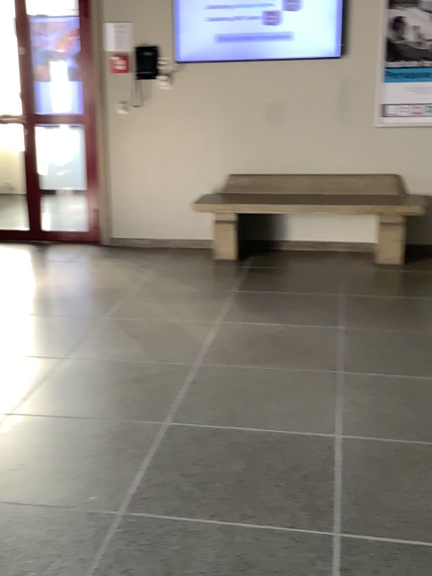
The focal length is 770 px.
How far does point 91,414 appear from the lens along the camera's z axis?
128 inches

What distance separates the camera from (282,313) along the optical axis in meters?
4.58

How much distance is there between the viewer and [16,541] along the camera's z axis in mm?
2369

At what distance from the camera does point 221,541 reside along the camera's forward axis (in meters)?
2.37

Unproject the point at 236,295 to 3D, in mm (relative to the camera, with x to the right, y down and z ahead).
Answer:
(128, 52, 4970)

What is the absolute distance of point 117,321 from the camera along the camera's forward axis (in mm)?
4496

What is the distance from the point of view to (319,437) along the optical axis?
305 cm

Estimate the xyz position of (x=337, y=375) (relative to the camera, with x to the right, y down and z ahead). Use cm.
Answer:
(57, 41, 367)

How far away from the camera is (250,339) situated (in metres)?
4.16

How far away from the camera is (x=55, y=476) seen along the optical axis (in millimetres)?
2753

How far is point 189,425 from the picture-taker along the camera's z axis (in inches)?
124
